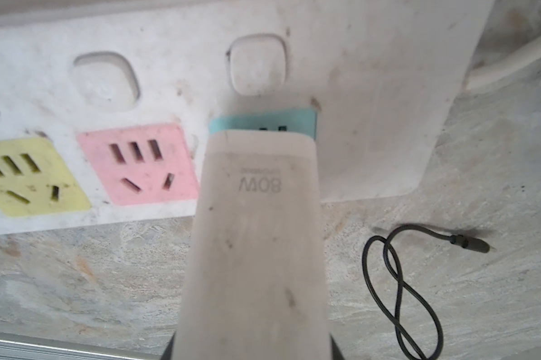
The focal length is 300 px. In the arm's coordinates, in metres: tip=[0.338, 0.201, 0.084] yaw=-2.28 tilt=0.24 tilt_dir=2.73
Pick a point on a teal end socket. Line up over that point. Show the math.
Teal end socket: pixel (263, 119)
Going straight down, the gripper lands at: (247, 165)
Error right in the picture ~ 0.005 m
Error up in the picture ~ 0.044 m
Picture right, in the arm's axes = (cos(yaw), sin(yaw)) = (cos(-2.28), sin(-2.28)) = (-0.651, -0.759)
Picture up, in the arm's axes = (-sin(yaw), cos(yaw)) = (0.759, -0.651)
Move = error right * picture right + error up * picture up = 0.005 * (-0.651, -0.759) + 0.044 * (0.759, -0.651) = (0.030, -0.032) m
Target = tip + move = (0.338, 0.201) + (0.030, -0.032) = (0.368, 0.169) m
Length of the move = sqrt(0.030**2 + (-0.032)**2) = 0.044 m
Lined up already (within 0.02 m)? 0.044 >= 0.02, so no
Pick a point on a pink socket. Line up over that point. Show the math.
Pink socket: pixel (139, 164)
Going straight down, the gripper lands at: (247, 165)
Error right in the picture ~ -0.041 m
Error up in the picture ~ 0.024 m
Picture right, in the arm's axes = (cos(yaw), sin(yaw)) = (cos(-2.28), sin(-2.28)) = (-0.651, -0.759)
Picture up, in the arm's axes = (-sin(yaw), cos(yaw)) = (0.759, -0.651)
Move = error right * picture right + error up * picture up = -0.041 * (-0.651, -0.759) + 0.024 * (0.759, -0.651) = (0.045, 0.015) m
Target = tip + move = (0.338, 0.201) + (0.045, 0.015) = (0.383, 0.216) m
Length of the move = sqrt(0.045**2 + 0.015**2) = 0.047 m
Lined up already (within 0.02 m)? 0.047 >= 0.02, so no
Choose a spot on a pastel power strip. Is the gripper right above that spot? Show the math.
Pastel power strip: pixel (162, 56)
Going straight down, the gripper lands at: (247, 165)
Error right in the picture ~ -0.025 m
Error up in the picture ~ 0.064 m
Picture right, in the arm's axes = (cos(yaw), sin(yaw)) = (cos(-2.28), sin(-2.28)) = (-0.651, -0.759)
Picture up, in the arm's axes = (-sin(yaw), cos(yaw)) = (0.759, -0.651)
Move = error right * picture right + error up * picture up = -0.025 * (-0.651, -0.759) + 0.064 * (0.759, -0.651) = (0.065, -0.023) m
Target = tip + move = (0.338, 0.201) + (0.065, -0.023) = (0.403, 0.178) m
Length of the move = sqrt(0.065**2 + (-0.023)**2) = 0.069 m
Lined up (within 0.02 m)? 0.069 >= 0.02, so no
